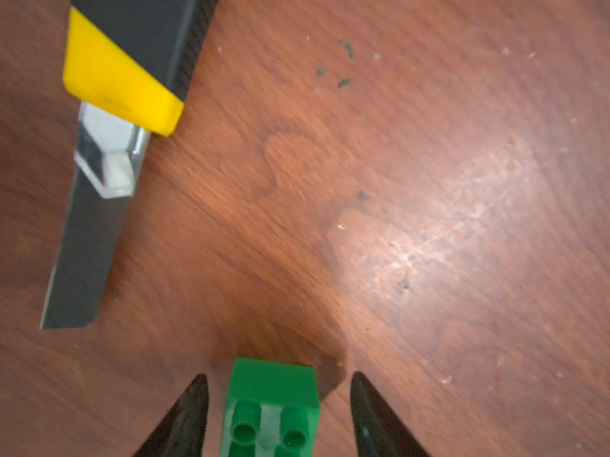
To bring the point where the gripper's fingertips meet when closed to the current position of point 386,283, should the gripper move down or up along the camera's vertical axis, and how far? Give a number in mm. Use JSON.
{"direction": "up", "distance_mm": 33}

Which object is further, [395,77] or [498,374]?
[498,374]

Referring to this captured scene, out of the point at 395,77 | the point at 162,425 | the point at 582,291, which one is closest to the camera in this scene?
the point at 162,425

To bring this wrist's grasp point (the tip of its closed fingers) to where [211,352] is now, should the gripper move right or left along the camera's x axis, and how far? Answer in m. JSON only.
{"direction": "left", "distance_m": 0.029}

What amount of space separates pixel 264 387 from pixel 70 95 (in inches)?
4.42

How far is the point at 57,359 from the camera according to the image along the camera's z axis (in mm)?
95

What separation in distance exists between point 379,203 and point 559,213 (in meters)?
0.063

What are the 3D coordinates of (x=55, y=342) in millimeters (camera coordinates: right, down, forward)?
(-101, 43, 93)

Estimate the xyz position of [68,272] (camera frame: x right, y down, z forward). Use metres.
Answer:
(-0.079, 0.013, 0.078)

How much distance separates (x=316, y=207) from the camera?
0.091m

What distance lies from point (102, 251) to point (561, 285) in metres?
0.166

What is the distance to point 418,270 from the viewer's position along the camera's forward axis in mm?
98

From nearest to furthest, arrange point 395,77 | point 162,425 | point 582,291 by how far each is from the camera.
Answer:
1. point 162,425
2. point 395,77
3. point 582,291

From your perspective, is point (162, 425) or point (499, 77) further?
point (499, 77)

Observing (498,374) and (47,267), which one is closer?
(47,267)

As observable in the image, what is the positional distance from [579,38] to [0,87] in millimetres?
182

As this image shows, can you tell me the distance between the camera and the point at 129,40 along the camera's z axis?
0.207ft

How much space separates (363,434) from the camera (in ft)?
0.268

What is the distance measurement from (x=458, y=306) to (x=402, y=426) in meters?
0.051

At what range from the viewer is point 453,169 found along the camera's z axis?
9.3 centimetres

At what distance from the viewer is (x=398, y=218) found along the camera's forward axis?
9.4 cm

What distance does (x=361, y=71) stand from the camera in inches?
3.31

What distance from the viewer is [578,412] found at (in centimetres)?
11.7

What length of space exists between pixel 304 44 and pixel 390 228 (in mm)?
63

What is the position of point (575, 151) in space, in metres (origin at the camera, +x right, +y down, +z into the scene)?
(0.089, -0.024, 0.095)

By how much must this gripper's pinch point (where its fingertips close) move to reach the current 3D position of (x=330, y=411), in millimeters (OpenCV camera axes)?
(19, 20, 15)

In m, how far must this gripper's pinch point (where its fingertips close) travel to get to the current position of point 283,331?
0.016
